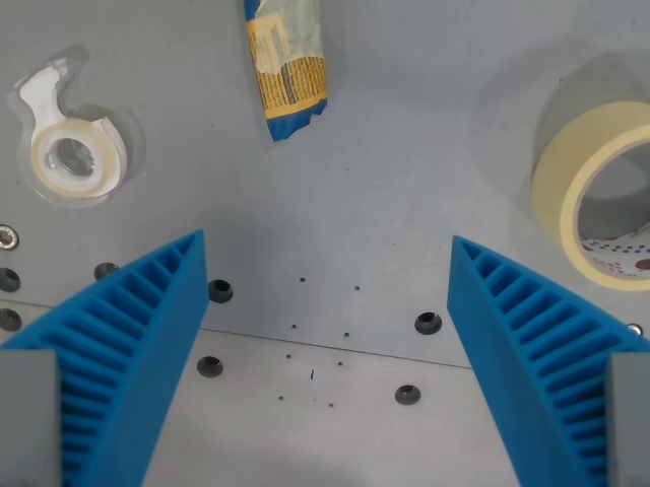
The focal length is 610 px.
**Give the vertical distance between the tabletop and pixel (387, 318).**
0 millimeters

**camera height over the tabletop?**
352 millimeters

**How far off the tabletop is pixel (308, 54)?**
26 millimeters

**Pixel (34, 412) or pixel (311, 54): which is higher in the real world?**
pixel (34, 412)

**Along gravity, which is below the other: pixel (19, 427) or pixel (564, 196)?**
pixel (564, 196)

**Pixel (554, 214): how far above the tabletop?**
38 millimeters

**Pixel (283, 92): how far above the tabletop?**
32 millimeters

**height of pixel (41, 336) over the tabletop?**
268 millimeters

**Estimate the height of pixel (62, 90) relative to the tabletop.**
0 millimeters

